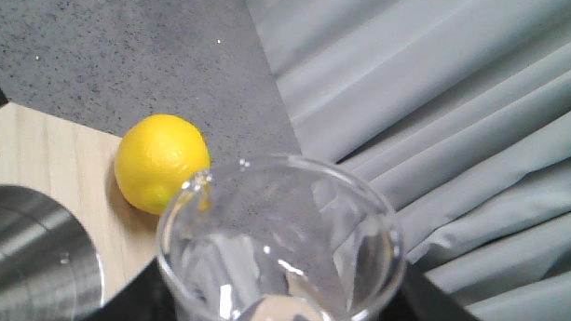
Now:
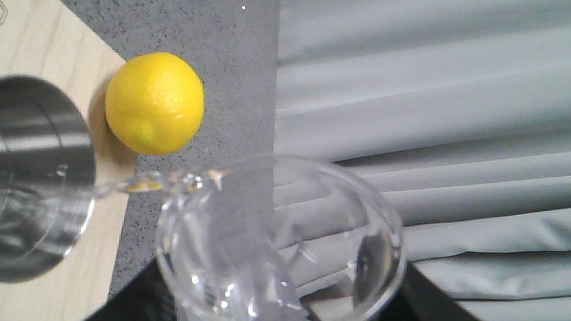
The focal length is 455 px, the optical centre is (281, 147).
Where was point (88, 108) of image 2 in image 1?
[105, 195]
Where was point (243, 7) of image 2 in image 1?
[219, 41]
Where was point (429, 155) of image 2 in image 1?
[452, 97]
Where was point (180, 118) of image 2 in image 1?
[186, 168]
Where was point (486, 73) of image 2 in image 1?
out of view
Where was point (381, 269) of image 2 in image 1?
on the gripper
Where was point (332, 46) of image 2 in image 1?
[316, 37]
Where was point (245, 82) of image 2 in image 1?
[249, 107]
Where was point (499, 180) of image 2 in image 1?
[529, 91]
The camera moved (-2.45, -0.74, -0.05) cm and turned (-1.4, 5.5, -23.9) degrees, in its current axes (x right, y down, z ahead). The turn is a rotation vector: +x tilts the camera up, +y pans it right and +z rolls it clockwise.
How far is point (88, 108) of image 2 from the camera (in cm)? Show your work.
In image 1: (105, 195)
Lens distortion: small
With the camera's turn undone = (105, 195) rotated by (1.4, -5.5, 23.9) degrees = (52, 98)
Parallax in x = 52 - 88 = -36 px
Pixels from centre = 52 - 281 = -229 px
Depth = (focal length · move right - pixels from centre · move ahead) / parallax = (455 · (-2.45) - (-229) · (-0.05)) / (-36) = (-1114.75 - 11.45) / (-36) = -1126.2 / (-36) = 31.3 cm
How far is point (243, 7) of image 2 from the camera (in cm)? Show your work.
In image 1: (219, 41)
Lens distortion: small
With the camera's turn undone = (219, 41) rotated by (1.4, -5.5, 23.9) degrees = (226, 3)
Parallax in x = 226 - 243 = -17 px
Pixels from centre = 226 - 281 = -55 px
Depth = (focal length · move right - pixels from centre · move ahead) / parallax = (455 · (-2.45) - (-55) · (-0.05)) / (-17) = (-1114.75 - 2.75) / (-17) = -1117.5 / (-17) = 65.7 cm
